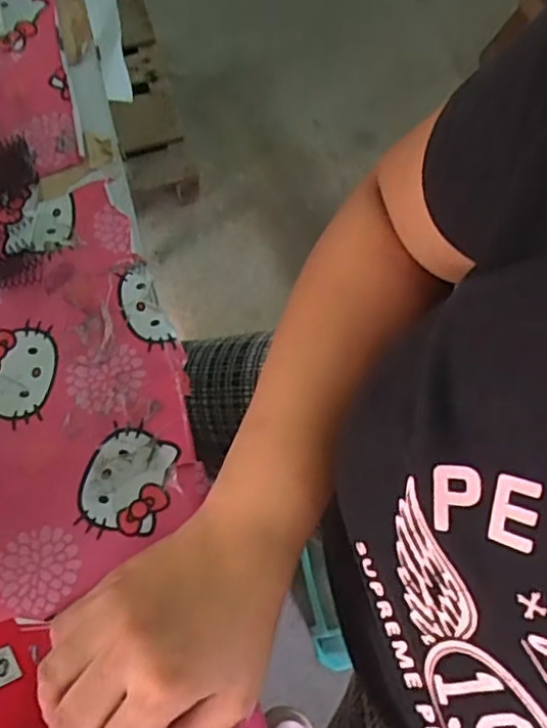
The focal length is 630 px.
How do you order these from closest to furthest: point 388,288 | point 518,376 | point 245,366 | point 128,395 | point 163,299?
point 518,376, point 388,288, point 128,395, point 245,366, point 163,299

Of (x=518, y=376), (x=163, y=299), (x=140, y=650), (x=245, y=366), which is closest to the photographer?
(x=518, y=376)

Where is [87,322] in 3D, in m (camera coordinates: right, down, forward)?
(-0.164, -0.037, 0.540)

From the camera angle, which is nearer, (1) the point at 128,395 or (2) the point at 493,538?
(2) the point at 493,538

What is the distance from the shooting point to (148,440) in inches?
20.04

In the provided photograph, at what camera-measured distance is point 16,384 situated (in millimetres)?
521

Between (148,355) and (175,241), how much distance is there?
2.877ft

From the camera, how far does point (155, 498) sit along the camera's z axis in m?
0.499

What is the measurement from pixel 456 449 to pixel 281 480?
10.4 centimetres

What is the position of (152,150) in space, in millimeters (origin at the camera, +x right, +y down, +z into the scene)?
(-263, -462, 1335)

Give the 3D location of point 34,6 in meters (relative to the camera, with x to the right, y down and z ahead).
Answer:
(-0.252, -0.376, 0.636)

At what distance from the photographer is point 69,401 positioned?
51.7 cm

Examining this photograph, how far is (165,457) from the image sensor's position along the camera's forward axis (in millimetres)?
509

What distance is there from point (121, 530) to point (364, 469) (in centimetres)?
28.4

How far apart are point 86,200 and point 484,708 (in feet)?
1.662

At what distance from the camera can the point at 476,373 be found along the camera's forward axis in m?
0.227

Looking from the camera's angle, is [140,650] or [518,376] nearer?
[518,376]

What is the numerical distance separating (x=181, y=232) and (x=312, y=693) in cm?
94.2

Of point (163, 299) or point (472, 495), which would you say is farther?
point (163, 299)

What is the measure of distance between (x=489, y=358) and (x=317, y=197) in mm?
1204

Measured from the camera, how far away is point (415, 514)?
0.808ft

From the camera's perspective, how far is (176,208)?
4.415ft

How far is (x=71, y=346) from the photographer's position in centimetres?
53.3
